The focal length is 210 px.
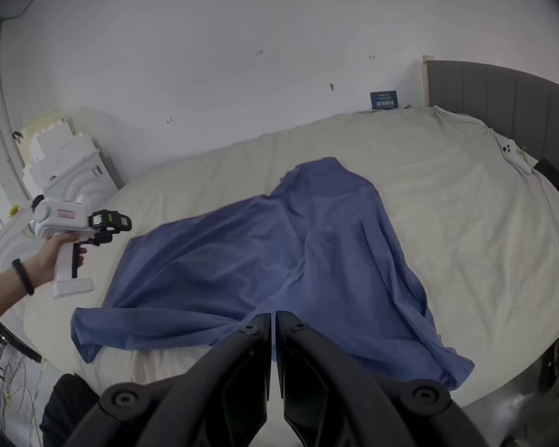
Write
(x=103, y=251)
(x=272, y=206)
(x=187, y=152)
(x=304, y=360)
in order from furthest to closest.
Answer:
(x=187, y=152)
(x=103, y=251)
(x=272, y=206)
(x=304, y=360)

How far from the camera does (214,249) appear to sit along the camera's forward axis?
0.370 metres

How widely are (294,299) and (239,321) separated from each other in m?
0.080

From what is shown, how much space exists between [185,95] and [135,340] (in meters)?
1.243

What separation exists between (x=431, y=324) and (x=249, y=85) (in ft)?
4.047

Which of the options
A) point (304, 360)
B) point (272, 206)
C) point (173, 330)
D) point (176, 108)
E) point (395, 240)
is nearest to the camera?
point (304, 360)

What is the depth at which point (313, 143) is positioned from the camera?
28.33 inches

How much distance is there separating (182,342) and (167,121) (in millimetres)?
1291

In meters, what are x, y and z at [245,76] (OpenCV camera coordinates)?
(-0.181, -0.808, 0.938)

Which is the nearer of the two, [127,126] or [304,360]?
[304,360]

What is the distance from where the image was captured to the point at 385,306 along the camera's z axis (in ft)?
0.708

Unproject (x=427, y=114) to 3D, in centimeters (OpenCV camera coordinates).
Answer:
(70.7, -51.9, 73.0)

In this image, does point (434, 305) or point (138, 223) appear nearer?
point (434, 305)

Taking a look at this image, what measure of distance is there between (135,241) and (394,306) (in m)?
0.606

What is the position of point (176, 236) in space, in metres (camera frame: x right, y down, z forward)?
(-0.233, 0.030, 0.429)

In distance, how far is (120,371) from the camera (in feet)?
0.683

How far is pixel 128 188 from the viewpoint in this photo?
996 millimetres

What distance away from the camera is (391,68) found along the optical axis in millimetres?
858

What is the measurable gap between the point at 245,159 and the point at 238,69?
0.620 m

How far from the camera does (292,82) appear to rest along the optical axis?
962 mm

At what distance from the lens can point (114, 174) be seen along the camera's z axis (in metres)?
1.243

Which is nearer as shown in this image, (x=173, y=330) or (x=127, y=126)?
(x=173, y=330)

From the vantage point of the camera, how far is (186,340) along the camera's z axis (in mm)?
240
